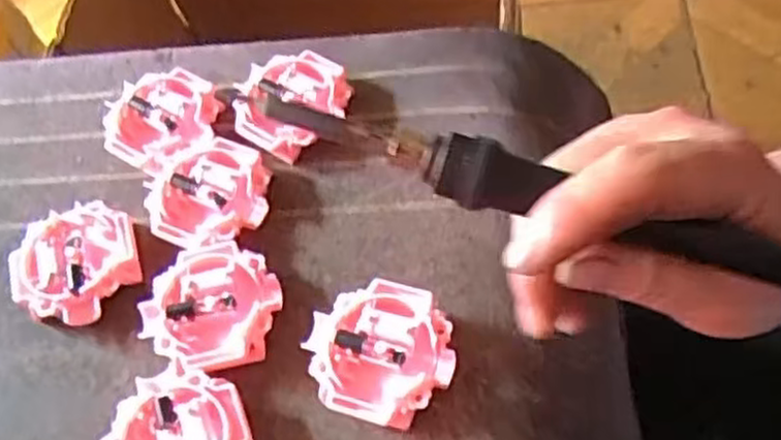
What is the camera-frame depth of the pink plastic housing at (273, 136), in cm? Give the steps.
Edges: (318, 53), (260, 148)
Real span across the view ~ 5.1 cm
Apparent span = sqrt((318 - 260)**2 + (148 - 53)**2) = 111 px
Focal length ~ 790 px
Distance = focal length * real span / apparent span = 790 * 5.1 / 111 = 36.3 cm
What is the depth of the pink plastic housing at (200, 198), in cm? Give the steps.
Edges: (144, 184), (269, 184)
Real span across the view ~ 5.5 cm
Apparent span = 269 - 144 = 125 px
Distance = focal length * real span / apparent span = 790 * 5.5 / 125 = 34.8 cm
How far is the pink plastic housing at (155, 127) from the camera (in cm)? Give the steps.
Edges: (102, 119), (216, 119)
Real span across the view ~ 5.4 cm
Apparent span = 216 - 102 = 114 px
Distance = focal length * real span / apparent span = 790 * 5.4 / 114 = 37.4 cm
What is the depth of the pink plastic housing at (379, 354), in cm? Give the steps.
Edges: (303, 349), (453, 349)
Real span across the view ~ 5.7 cm
Apparent span = 453 - 303 = 150 px
Distance = focal length * real span / apparent span = 790 * 5.7 / 150 = 30.0 cm
